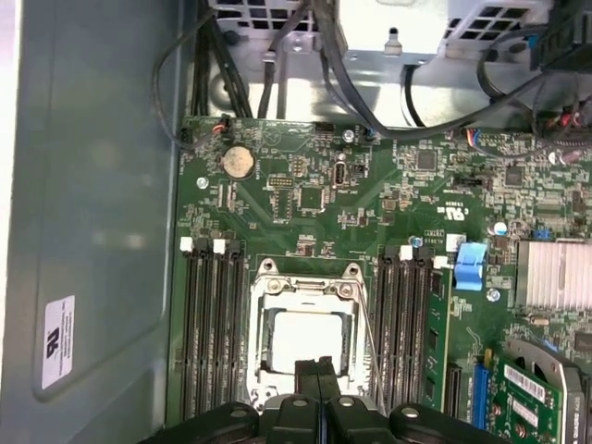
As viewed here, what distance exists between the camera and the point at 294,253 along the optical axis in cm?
24.0

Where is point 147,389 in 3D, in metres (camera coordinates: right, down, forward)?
(-0.091, 0.102, 0.226)

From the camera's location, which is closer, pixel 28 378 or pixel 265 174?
pixel 28 378

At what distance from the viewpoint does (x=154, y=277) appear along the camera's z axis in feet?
0.72

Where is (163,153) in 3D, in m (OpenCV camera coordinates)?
(-0.080, -0.044, 0.223)

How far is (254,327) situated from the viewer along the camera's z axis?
0.783ft

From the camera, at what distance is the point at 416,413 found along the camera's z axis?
104 mm

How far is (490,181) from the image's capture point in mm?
237

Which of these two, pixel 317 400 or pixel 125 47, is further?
pixel 125 47

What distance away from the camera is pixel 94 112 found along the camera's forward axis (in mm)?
149

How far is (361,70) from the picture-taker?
25.4cm

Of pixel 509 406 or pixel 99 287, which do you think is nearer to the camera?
pixel 99 287

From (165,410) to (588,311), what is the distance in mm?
286

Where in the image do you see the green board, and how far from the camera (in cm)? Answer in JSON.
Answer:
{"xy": [306, 199], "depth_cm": 24.1}

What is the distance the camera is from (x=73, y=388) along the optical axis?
142mm

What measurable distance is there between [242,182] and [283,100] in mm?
67

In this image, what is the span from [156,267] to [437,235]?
0.18 m

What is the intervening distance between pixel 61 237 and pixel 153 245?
0.275 ft

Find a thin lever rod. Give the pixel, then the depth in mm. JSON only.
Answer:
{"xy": [369, 334], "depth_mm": 235}

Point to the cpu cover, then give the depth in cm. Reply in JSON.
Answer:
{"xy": [306, 289], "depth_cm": 23.5}
